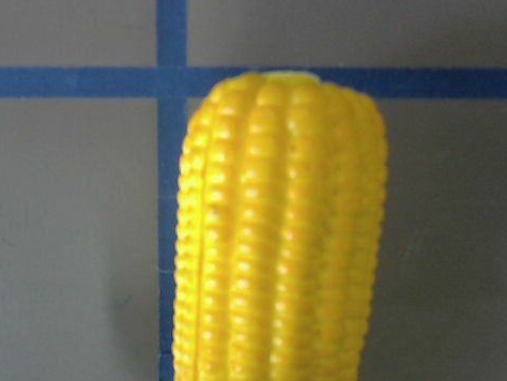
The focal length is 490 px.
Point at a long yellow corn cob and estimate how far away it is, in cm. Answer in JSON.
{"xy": [282, 163], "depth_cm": 10.2}
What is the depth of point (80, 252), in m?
0.17
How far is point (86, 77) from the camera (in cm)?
16.2
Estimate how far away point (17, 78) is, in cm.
16.2
